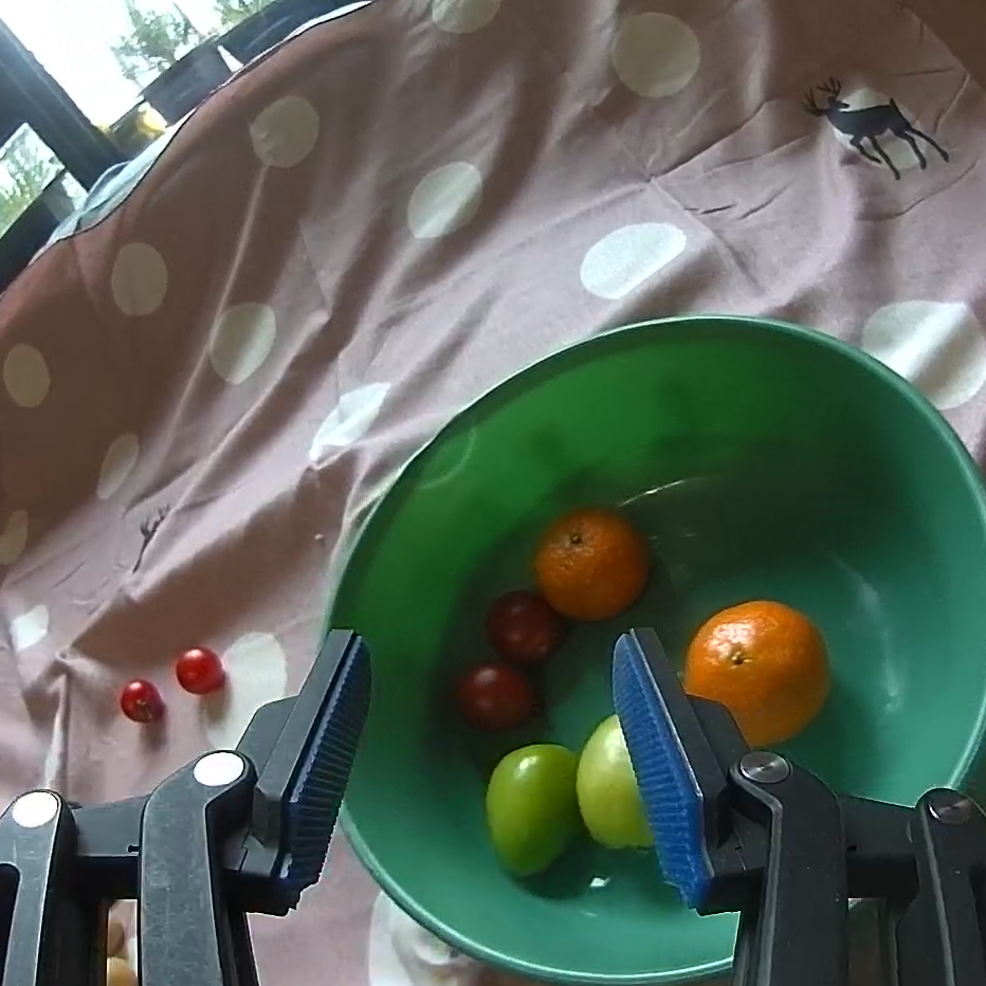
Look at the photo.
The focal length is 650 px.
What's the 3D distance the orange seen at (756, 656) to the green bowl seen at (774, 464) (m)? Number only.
0.086
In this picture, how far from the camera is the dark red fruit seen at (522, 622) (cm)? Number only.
24.1
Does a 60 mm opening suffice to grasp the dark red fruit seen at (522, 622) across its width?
Yes
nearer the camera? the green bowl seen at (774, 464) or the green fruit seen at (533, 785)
green fruit
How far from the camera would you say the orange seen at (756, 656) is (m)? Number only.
0.170
